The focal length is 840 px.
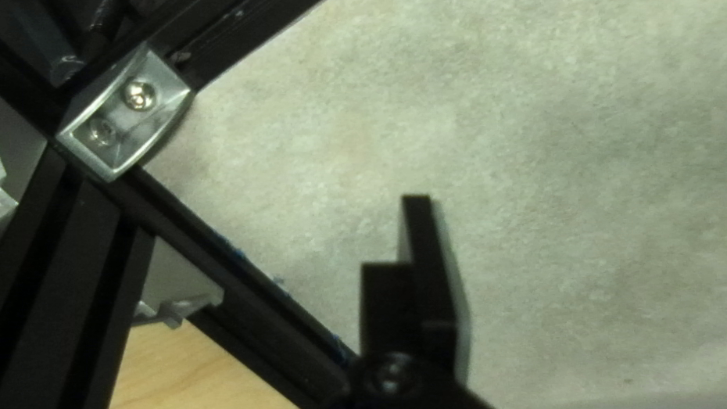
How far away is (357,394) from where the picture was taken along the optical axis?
0.104 m

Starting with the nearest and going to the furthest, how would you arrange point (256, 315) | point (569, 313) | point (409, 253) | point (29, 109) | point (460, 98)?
point (409, 253)
point (29, 109)
point (460, 98)
point (256, 315)
point (569, 313)

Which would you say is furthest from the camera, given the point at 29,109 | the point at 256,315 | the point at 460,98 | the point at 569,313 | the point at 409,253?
the point at 569,313

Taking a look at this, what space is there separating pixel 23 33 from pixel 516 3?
0.211m

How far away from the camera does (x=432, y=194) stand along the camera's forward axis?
25.5 cm

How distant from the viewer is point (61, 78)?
26.2 cm

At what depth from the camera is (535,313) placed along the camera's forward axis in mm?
289

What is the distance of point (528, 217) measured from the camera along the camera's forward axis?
0.862 ft

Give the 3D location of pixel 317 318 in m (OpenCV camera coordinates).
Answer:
(-0.016, 0.039, 0.286)

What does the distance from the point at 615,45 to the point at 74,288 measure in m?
0.153

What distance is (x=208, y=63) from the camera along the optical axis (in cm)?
22.5

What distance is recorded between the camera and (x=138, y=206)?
23.1 centimetres

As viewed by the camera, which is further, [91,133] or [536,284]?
[536,284]

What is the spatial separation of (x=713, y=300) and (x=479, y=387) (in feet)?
0.284

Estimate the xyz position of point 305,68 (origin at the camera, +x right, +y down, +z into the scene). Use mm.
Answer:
(-16, -37, 226)

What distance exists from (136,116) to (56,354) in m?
0.072

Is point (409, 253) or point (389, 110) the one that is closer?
point (409, 253)

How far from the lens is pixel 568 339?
11.71 inches

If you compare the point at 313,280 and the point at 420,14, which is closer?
the point at 420,14

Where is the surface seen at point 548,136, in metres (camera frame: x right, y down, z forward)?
(0.053, -0.020, 0.244)

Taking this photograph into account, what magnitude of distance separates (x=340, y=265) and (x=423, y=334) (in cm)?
16.1

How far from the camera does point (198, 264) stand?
0.796ft

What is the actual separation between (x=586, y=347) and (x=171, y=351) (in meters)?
0.148
